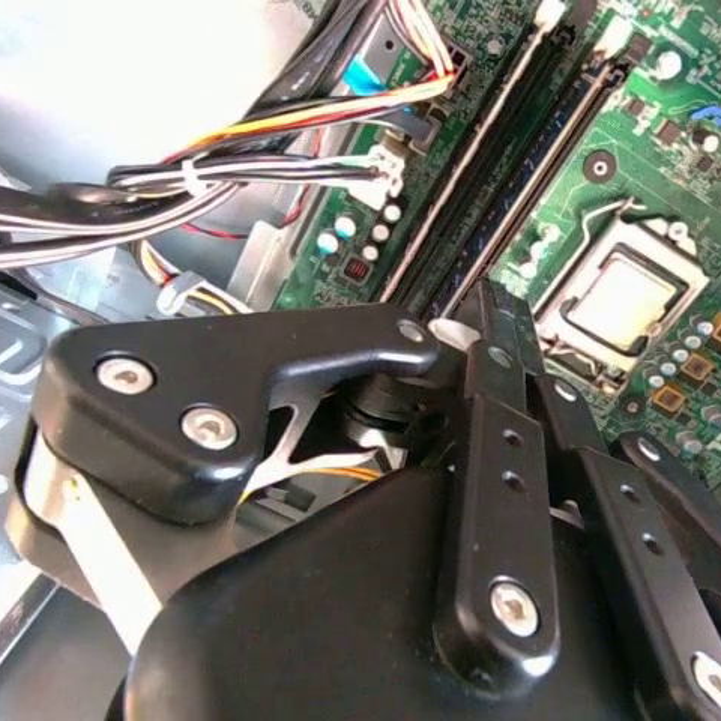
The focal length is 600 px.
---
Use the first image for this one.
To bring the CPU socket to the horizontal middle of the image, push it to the left.
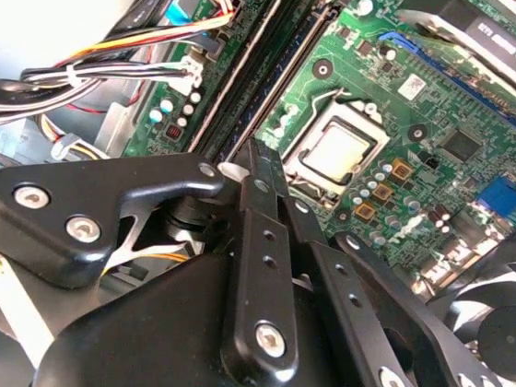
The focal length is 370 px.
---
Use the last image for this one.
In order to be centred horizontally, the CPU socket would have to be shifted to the left.
